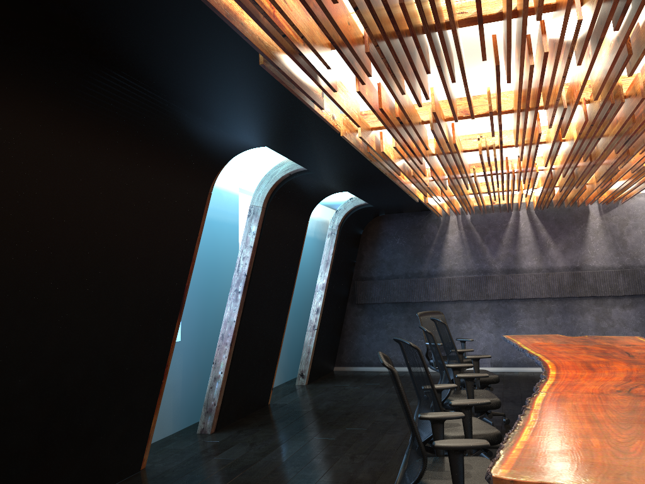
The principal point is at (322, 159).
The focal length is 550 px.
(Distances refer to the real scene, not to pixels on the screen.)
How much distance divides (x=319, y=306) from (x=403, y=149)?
17.3 ft

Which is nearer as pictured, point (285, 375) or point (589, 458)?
point (589, 458)

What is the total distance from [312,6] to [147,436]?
458 centimetres

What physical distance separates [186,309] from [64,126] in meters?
4.07

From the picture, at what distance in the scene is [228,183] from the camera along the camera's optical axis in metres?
8.69

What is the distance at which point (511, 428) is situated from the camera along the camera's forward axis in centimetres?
624

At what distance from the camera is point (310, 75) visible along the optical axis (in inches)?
135

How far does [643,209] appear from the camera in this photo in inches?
393

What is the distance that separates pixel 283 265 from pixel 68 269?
4.07 meters

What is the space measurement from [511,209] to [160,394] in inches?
298

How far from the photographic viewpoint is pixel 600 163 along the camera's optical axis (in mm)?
6437

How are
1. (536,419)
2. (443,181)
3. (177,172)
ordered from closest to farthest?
1. (536,419)
2. (177,172)
3. (443,181)

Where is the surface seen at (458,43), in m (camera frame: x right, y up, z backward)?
(0.75, 0.64, -3.06)

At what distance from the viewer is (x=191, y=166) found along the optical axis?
17.1 feet

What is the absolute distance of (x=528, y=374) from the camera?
31.9ft

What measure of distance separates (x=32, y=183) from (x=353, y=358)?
8755 millimetres

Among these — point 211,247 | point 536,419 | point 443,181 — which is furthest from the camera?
point 211,247

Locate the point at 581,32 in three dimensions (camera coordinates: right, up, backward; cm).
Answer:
(147, 72, -314)

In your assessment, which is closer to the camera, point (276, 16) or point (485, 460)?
point (276, 16)

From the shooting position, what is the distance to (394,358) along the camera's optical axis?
10807 millimetres

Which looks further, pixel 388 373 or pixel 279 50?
pixel 388 373

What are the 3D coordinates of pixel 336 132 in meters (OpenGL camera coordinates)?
(0.13, 0.25, -5.13)

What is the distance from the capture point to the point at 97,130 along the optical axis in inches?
158
